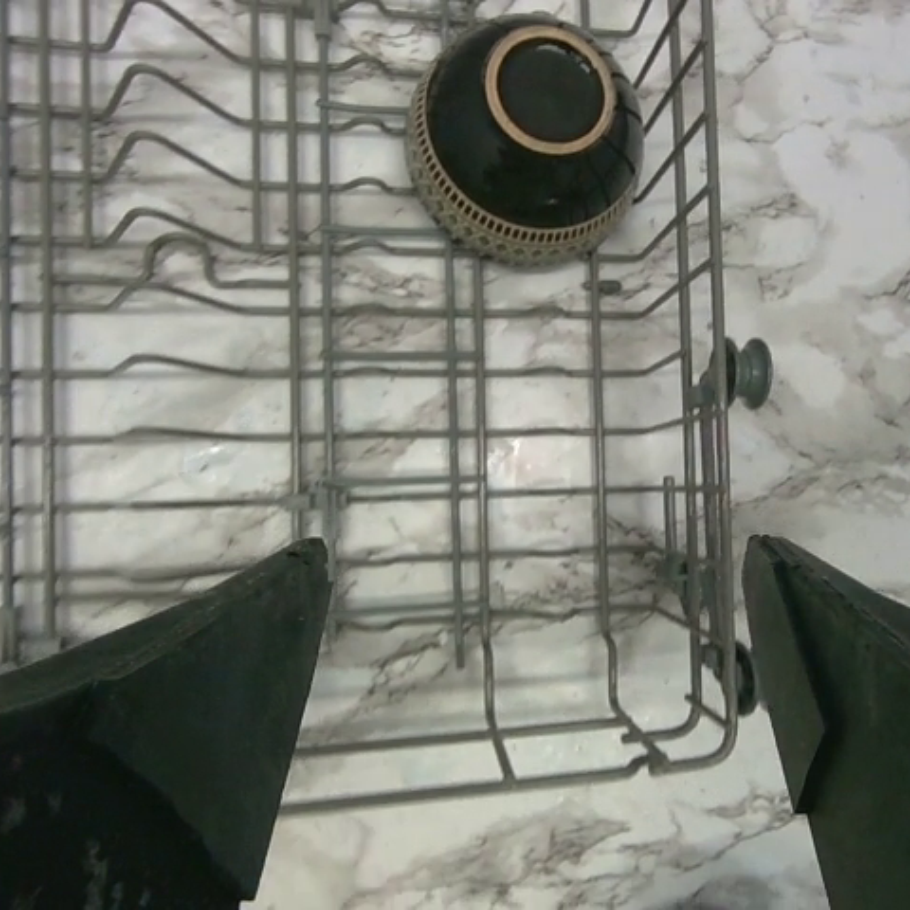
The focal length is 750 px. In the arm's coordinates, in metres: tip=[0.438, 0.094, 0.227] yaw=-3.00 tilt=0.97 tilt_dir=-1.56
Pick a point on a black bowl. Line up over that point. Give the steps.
Black bowl: at (522, 122)
Where the gripper would land: (476, 541)
Error right in the image ~ 0.014 m
Error up in the image ~ 0.169 m
Image right, in the arm's axes = (cos(yaw), sin(yaw)) = (cos(-3.00), sin(-3.00)) = (-0.990, -0.141)
Image up, in the arm's axes = (-sin(yaw), cos(yaw)) = (0.141, -0.990)
Move = error right * image right + error up * image up = 0.014 * (-0.990, -0.141) + 0.169 * (0.141, -0.990) = (0.010, -0.169) m
Goal = tip + move = (0.438, 0.094) + (0.010, -0.169) = (0.448, -0.075) m
Distance to move = sqrt(0.010**2 + (-0.169)**2) = 0.169 m
Lined up already (within 0.02 m)? 0.169 >= 0.02, so no
